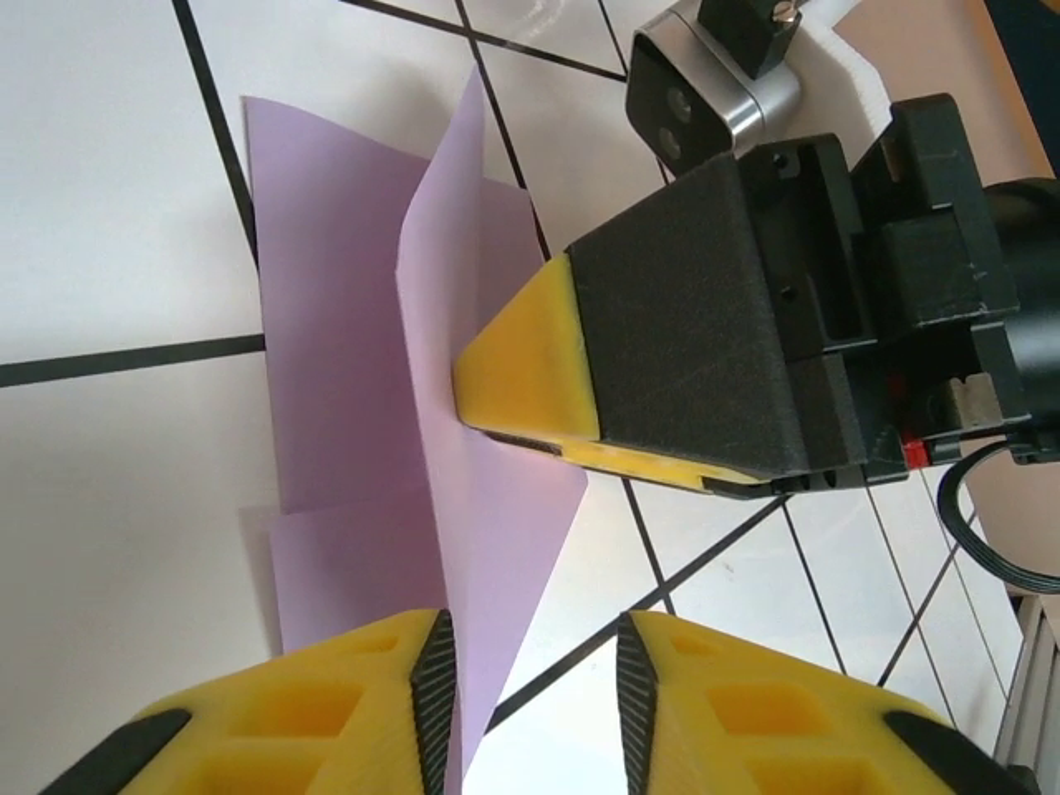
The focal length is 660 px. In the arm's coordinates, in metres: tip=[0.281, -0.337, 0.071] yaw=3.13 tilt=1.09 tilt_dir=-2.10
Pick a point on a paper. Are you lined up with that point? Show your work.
Paper: at (376, 332)
Spot straight below the gripper: (329, 654)
Offset right in the image ≈ 0.001 m
Offset up in the image ≈ 0.076 m
Image right, in the arm's axes = (cos(yaw), sin(yaw)) = (cos(3.13), sin(3.13)) = (-1.000, 0.012)
Image up, in the arm's axes = (-sin(yaw), cos(yaw)) = (-0.012, -1.000)
Move = offset right × image right + offset up × image up = 0.001 × (-1.000, 0.012) + 0.076 × (-0.012, -1.000) = (-0.002, -0.076) m
Goal = tip + move = (0.281, -0.337) + (-0.002, -0.076) = (0.279, -0.413) m
Distance to move = √((-0.002)² + (-0.076)²) = 0.076 m
Lined up (within 0.02 m)? 0.076 ≥ 0.02, so no
